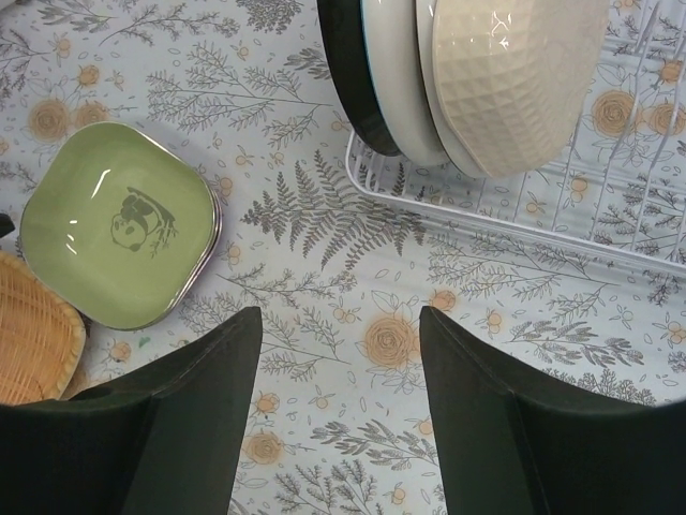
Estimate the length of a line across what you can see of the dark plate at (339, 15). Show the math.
True span ≈ 1.9 cm
Edge pixels: (335, 83), (370, 74)
Apparent span = √((370 − 335)² + (83 − 74)²) = 36 px
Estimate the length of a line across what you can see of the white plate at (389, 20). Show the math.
True span ≈ 2.5 cm
Edge pixels: (374, 88), (421, 77)
Apparent span = √((421 − 374)² + (88 − 77)²) = 48 px
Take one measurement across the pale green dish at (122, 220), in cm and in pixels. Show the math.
True span ≈ 14.3 cm
Edge pixels: (68, 301), (169, 153)
Apparent span = √((169 − 68)² + (301 − 153)²) = 179 px
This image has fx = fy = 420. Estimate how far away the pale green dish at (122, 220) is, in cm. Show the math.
Depth = focal length × true span / apparent span = 420 × 14.3 / 179 = 33.6 cm
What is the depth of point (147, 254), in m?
0.36
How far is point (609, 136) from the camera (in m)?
0.34
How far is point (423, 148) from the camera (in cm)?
24.6
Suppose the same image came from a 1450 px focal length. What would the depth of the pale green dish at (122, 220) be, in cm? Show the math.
Depth = focal length × true span / apparent span = 1450 × 14.3 / 179 = 115.8 cm
